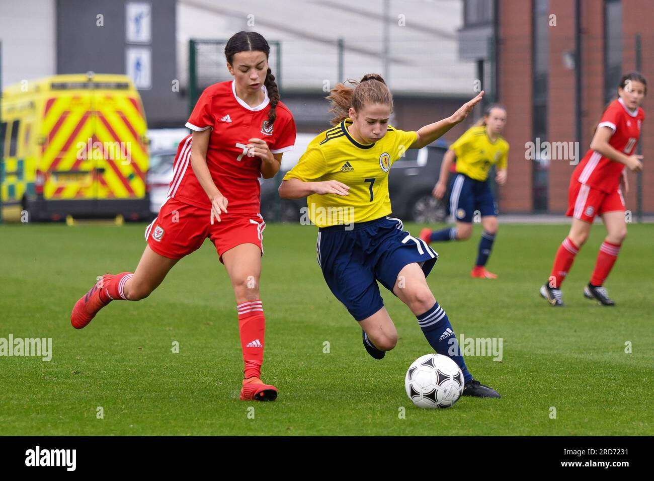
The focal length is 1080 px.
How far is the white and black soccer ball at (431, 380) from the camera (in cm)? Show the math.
Edges: (404, 380), (464, 380)
Actual span: about 28.9 cm
Span in pixels = 464 - 404 = 60 px
Depth = focal length * actual span / span in pixels = 1080 * 28.9 / 60 = 520.2 cm
